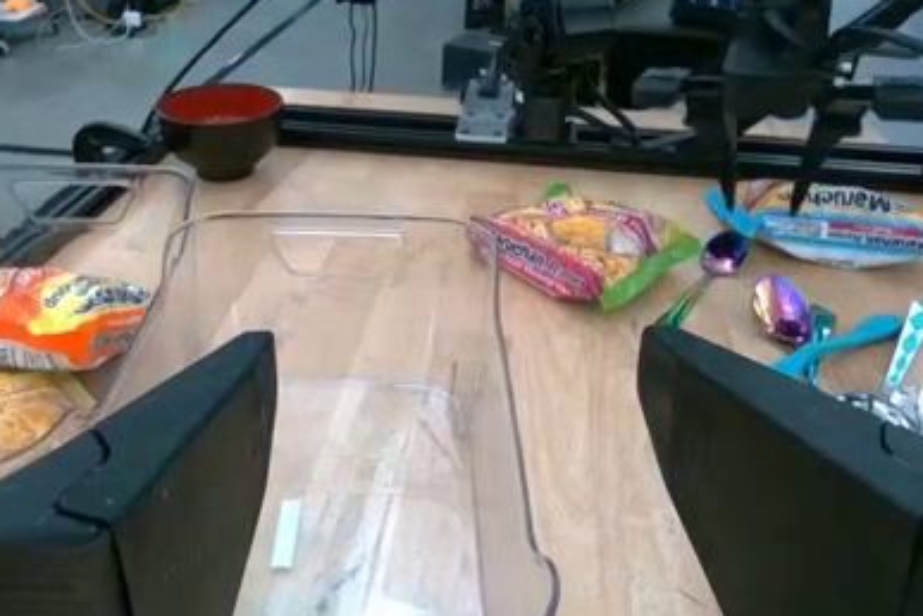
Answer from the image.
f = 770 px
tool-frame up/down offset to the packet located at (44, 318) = Down 12.4 cm.
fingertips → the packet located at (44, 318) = 33.1 cm.
